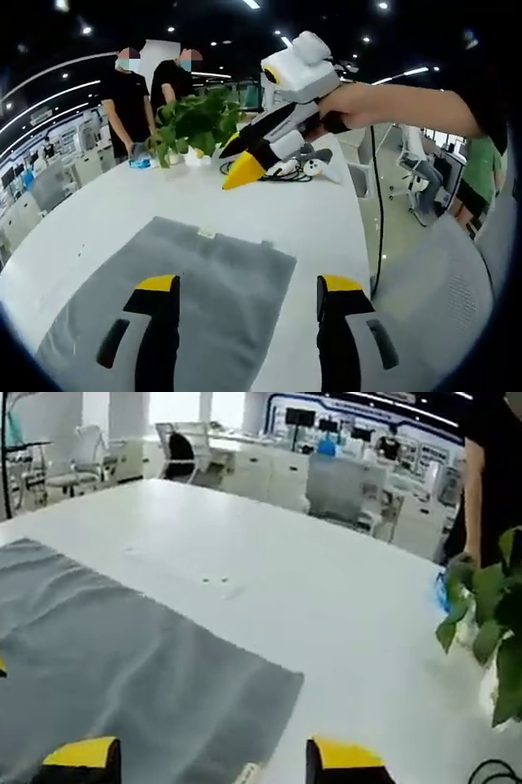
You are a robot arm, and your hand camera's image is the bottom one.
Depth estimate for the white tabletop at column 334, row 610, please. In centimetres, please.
51.4 cm
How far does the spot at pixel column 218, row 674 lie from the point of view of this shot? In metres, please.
0.344 m
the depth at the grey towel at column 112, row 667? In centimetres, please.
31.5 cm
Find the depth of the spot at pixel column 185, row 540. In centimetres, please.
66.0 cm
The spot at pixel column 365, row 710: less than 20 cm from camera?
no
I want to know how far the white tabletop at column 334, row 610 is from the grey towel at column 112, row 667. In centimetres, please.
36.4 cm
